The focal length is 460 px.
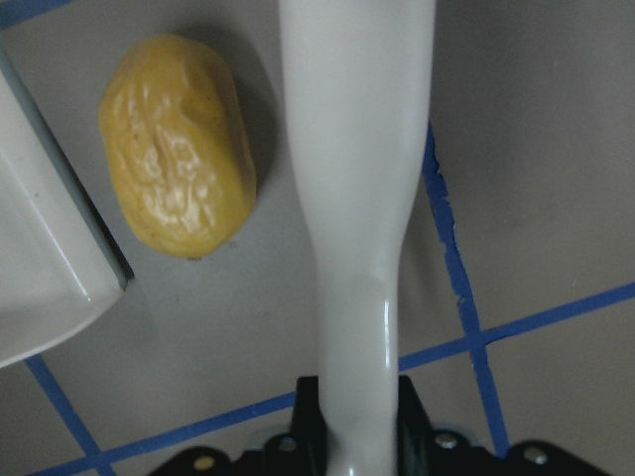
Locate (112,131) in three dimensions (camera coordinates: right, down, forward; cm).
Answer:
(-7.9, -3.9, 17.2)

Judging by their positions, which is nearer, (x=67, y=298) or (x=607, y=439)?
(x=67, y=298)

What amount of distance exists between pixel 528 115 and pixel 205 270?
179 millimetres

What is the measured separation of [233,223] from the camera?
0.618 ft

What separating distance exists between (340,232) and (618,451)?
0.967ft

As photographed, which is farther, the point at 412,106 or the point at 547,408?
the point at 547,408

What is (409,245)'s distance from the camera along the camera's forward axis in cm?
24.2

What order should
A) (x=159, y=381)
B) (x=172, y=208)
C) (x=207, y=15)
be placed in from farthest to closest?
(x=159, y=381), (x=207, y=15), (x=172, y=208)

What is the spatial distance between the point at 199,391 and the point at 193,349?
0.091ft

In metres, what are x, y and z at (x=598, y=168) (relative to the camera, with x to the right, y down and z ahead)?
(0.141, -0.034, 0.234)

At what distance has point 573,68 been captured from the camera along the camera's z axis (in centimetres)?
21.8

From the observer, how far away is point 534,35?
21.2 centimetres

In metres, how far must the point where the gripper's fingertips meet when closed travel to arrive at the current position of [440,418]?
0.144

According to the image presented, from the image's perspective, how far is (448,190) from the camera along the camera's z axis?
233 millimetres

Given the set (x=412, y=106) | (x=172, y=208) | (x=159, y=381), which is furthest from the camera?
(x=159, y=381)

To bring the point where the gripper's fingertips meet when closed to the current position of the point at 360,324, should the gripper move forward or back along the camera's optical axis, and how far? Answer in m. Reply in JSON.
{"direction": "back", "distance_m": 0.035}

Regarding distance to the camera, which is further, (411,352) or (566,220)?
(411,352)

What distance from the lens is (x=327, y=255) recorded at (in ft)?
0.409

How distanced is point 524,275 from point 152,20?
224 mm

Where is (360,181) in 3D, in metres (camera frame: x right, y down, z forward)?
(0.009, -0.014, 0.117)

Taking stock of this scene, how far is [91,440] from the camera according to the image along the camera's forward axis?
271mm

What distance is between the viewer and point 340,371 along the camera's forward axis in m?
0.127

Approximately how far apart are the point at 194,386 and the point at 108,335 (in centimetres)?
5.5

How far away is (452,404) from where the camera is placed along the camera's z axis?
277mm

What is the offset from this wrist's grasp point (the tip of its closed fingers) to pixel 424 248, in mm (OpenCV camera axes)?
(42, -53, 83)

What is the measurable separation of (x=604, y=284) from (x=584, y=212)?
0.153 feet

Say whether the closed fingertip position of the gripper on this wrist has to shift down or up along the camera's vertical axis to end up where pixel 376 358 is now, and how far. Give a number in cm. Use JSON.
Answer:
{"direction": "up", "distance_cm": 2.6}
